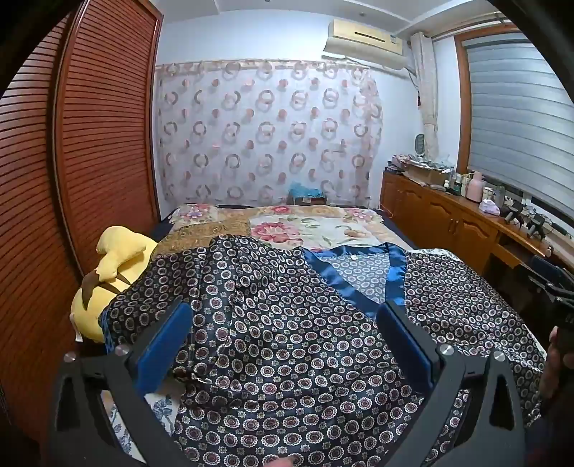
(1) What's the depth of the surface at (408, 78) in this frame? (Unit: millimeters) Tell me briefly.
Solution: The z-distance from the camera to the surface at (408, 78) is 1708 millimeters.
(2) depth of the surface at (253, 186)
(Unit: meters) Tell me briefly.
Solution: The surface at (253, 186) appears at a camera distance of 2.117 meters.
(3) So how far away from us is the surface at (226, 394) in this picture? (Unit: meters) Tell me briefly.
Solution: From the lens, the surface at (226, 394) is about 0.171 meters away.
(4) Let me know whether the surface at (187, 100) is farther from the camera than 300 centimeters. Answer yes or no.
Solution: no
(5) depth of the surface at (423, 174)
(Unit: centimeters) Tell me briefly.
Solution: Looking through the camera, the surface at (423, 174) is about 156.4 centimeters away.
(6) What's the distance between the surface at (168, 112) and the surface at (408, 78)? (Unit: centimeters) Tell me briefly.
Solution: Measured in 3D, the distance from the surface at (168, 112) to the surface at (408, 78) is 260.1 centimeters.
